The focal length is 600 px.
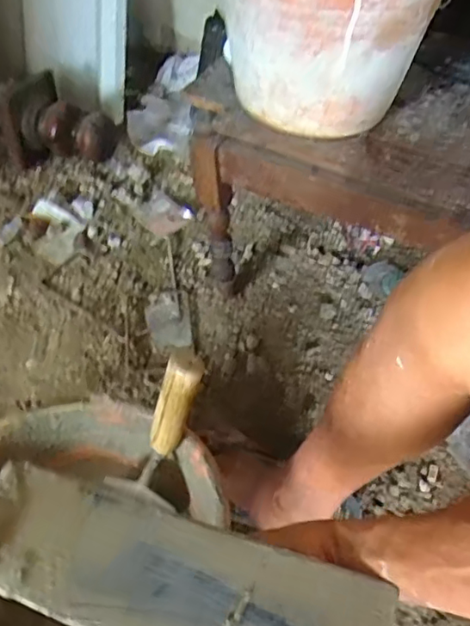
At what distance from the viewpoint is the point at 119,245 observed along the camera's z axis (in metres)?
1.066

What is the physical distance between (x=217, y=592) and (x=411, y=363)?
22.2 centimetres

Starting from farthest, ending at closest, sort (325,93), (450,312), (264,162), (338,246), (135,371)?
1. (338,246)
2. (135,371)
3. (264,162)
4. (325,93)
5. (450,312)

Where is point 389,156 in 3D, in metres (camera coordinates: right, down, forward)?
(0.176, -0.177, 0.687)

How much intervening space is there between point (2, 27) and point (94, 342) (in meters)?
0.652

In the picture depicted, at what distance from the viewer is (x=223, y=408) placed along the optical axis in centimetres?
86.5

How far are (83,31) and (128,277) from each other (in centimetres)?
51.6

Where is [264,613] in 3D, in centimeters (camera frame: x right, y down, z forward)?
(2.1, 20.9, 40.9)

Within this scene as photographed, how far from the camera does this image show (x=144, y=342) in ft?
3.070

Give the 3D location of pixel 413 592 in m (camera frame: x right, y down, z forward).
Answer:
(0.128, 0.202, 0.418)

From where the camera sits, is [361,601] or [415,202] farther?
[415,202]

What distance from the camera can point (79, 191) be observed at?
1.142 meters

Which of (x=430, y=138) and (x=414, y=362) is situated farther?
(x=430, y=138)

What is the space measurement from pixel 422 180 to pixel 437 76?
0.216 m

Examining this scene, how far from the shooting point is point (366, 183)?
0.678 metres

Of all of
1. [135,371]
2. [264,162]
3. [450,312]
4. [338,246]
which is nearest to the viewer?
[450,312]

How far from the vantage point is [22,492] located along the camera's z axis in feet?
1.445

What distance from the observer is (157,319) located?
3.151ft

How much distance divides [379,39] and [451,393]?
0.362 m

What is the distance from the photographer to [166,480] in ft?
2.306

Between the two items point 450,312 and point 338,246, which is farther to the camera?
point 338,246

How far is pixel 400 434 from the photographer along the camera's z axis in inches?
20.46

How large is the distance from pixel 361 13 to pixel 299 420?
0.523 meters
